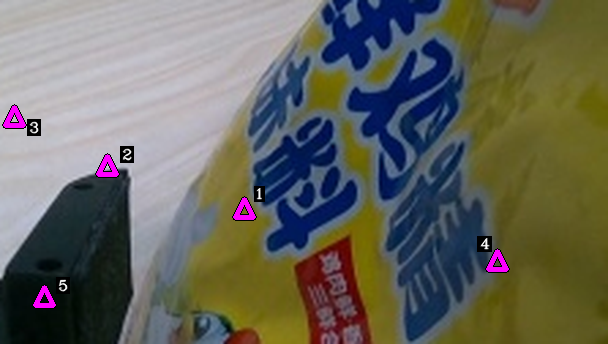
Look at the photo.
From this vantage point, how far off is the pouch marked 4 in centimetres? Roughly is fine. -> 6 cm
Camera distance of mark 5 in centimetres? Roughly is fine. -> 7 cm
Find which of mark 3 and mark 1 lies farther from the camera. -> mark 3
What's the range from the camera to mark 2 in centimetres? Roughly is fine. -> 24 cm
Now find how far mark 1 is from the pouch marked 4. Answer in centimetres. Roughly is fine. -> 6 cm
